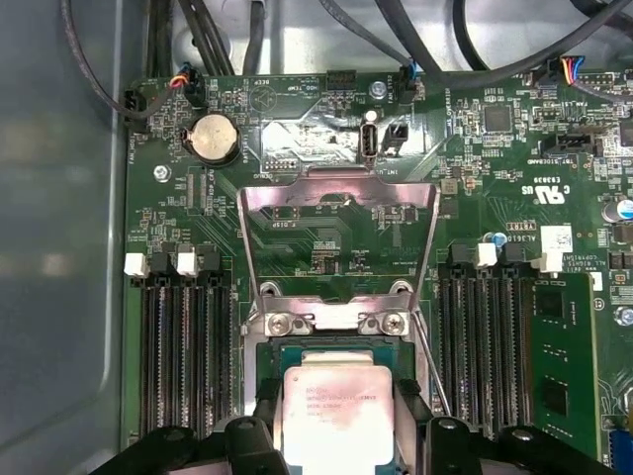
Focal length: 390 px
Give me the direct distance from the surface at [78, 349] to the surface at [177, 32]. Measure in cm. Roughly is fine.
15 cm
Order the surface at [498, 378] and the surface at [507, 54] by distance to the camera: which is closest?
the surface at [498, 378]
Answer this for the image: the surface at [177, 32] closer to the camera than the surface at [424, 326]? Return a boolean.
false
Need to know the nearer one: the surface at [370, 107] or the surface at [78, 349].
the surface at [78, 349]
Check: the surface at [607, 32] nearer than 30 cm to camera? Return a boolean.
true
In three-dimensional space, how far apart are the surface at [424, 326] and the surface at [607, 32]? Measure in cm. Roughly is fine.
16 cm
